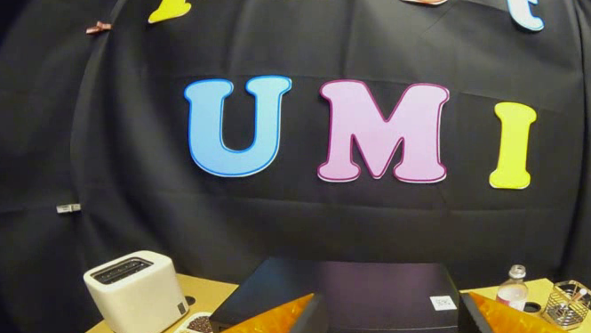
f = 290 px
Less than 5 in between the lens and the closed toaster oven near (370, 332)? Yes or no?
no
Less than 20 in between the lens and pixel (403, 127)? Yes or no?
no
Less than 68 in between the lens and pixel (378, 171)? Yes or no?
yes
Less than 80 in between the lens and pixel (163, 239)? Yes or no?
yes
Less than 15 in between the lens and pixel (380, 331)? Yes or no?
yes
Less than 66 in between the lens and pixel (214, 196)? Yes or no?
yes
